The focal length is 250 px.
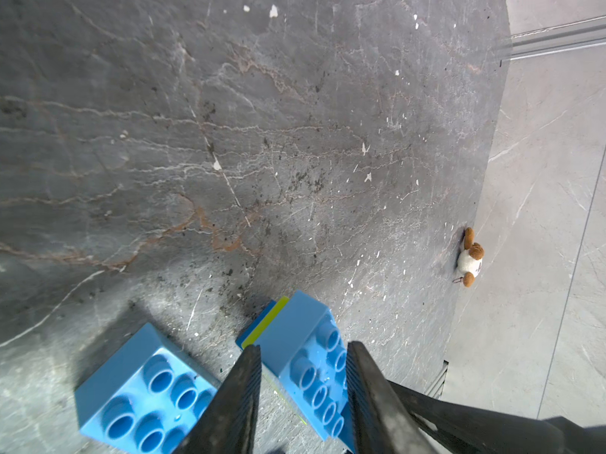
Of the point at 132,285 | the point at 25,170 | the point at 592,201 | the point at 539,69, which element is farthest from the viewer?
the point at 539,69

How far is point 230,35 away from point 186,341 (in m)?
0.135

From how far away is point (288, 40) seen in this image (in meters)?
0.132

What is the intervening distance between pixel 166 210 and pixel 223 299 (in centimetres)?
5.4

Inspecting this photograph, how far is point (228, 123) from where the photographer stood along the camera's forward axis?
11.8 cm

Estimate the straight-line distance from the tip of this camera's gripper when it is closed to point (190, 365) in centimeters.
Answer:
5.3

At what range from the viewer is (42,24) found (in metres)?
0.072

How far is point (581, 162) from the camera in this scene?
1.674 feet

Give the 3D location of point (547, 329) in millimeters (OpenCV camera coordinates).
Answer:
(515, 203, 544)

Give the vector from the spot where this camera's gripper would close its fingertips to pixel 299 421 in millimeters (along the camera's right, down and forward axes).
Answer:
(-3, 102, 116)

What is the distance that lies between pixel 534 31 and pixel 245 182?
2.523 ft

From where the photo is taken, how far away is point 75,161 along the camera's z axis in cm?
8.4

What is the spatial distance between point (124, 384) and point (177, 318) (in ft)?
0.104

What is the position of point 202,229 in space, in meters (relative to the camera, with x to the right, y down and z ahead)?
(-0.047, 0.001, 0.120)

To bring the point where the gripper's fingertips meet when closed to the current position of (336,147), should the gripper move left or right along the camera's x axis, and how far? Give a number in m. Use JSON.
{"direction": "right", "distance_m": 0.024}

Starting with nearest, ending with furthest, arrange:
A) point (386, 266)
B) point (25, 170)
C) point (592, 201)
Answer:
1. point (25, 170)
2. point (386, 266)
3. point (592, 201)

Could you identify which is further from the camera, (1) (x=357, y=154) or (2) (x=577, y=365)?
(2) (x=577, y=365)

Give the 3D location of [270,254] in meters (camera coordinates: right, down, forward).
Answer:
(-0.019, 0.015, 0.154)

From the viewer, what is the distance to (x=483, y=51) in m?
0.386

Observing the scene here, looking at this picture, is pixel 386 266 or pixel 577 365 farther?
pixel 577 365

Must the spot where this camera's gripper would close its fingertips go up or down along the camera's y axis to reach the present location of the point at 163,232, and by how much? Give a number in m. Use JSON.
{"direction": "up", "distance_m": 0.045}

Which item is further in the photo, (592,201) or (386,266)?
(592,201)

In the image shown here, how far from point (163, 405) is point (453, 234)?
0.494 m

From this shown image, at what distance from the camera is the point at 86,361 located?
0.099 metres

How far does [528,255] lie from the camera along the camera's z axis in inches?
22.23

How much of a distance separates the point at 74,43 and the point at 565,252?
0.767 m

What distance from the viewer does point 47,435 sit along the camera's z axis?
95mm
